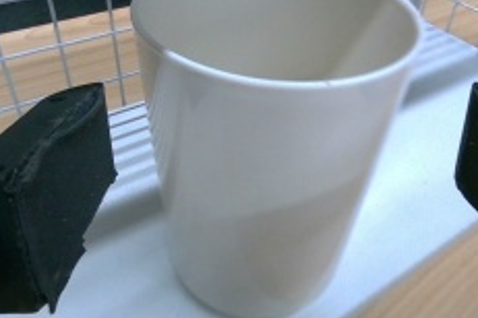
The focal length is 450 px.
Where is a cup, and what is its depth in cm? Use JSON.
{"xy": [280, 38], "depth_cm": 15.0}
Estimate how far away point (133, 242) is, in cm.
17.7
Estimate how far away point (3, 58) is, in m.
0.20
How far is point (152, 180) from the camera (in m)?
0.20
